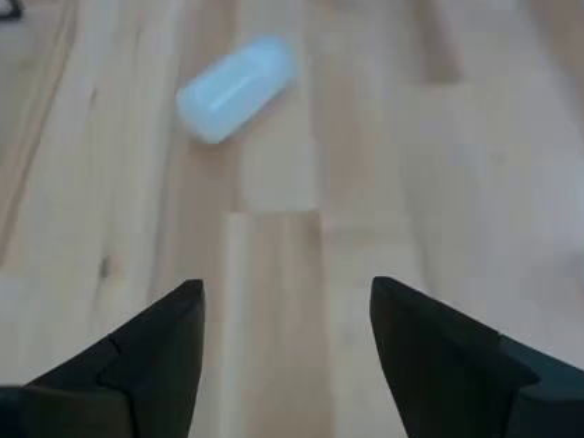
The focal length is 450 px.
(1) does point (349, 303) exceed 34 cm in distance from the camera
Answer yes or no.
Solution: No.
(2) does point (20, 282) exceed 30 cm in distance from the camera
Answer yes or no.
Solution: No.
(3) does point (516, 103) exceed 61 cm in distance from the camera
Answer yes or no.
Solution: No.
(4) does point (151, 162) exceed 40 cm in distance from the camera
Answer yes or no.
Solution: No.
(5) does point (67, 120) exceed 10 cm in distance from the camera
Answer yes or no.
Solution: Yes.
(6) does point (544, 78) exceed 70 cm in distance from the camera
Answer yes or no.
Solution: No.
